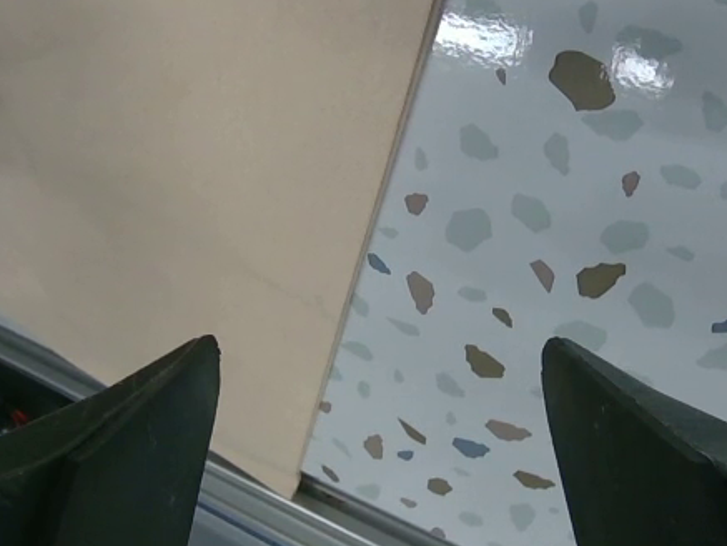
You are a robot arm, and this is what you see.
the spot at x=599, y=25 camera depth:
18.2 cm
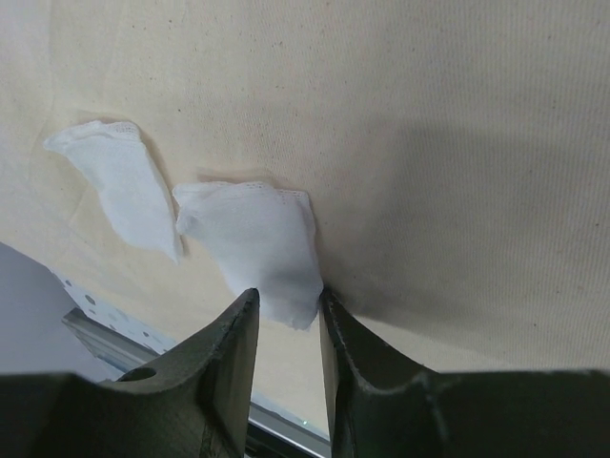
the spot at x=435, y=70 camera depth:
7.7 cm
